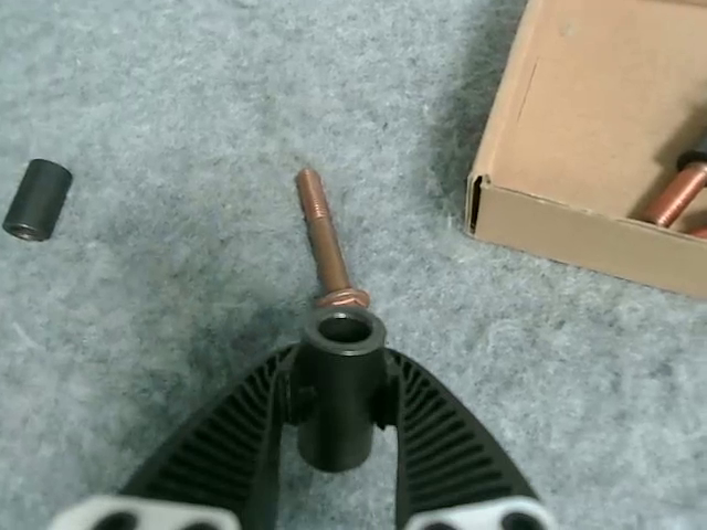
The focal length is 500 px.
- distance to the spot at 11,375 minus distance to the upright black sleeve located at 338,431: 3 inches
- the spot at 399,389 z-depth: 4 inches
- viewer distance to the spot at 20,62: 11 inches
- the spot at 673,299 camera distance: 7 inches
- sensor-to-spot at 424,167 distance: 9 inches
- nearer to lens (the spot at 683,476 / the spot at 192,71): the spot at 683,476
